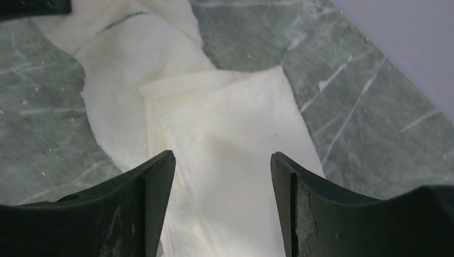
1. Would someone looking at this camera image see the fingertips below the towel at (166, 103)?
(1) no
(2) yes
(2) yes
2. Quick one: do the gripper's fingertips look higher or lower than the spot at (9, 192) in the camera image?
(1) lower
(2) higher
(2) higher
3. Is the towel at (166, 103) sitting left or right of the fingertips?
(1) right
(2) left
(2) left
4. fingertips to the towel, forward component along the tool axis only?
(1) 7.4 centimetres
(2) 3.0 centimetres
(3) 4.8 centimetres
(1) 7.4 centimetres
